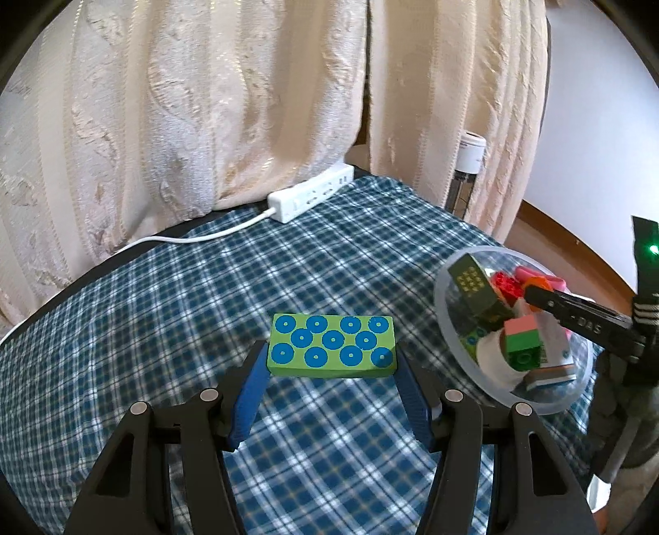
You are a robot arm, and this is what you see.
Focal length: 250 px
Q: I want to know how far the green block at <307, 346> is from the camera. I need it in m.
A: Estimated at 0.112 m.
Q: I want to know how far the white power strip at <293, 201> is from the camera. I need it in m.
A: Estimated at 0.369 m.
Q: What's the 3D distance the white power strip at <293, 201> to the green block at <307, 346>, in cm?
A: It's about 30.0 cm.
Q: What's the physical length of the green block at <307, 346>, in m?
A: I'd guess 0.058 m.
